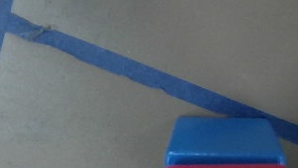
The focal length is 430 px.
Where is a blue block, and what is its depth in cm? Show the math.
Position in the image: (223, 144)
Edges: (168, 141), (277, 139)
Size in pixels = √((277 − 168)² + (141 − 139)²) = 109 px
Physical size ≈ 4.8 cm
Distance from the camera = focal length × physical size / size in pixels = 430 × 4.8 / 109 = 18.9 cm
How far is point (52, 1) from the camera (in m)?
0.206
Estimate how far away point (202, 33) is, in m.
0.209
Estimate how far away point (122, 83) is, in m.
0.217
